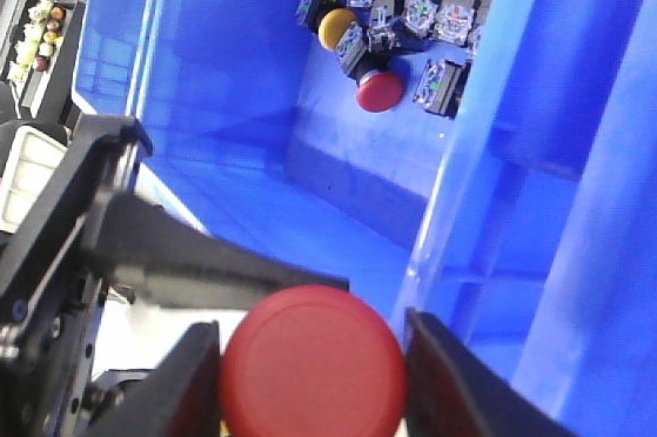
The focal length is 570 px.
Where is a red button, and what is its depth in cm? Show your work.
Pixel: (314, 391)
Endpoints: (221, 384), (404, 384)
Apparent span = 404 - 221 = 183 px
Actual span ≈ 3.3 cm
Depth = focal length · actual span / apparent span = 570 · 3.3 / 183 = 10.3 cm
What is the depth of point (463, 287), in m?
0.20
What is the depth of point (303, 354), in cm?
10.4
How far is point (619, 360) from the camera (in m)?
0.13
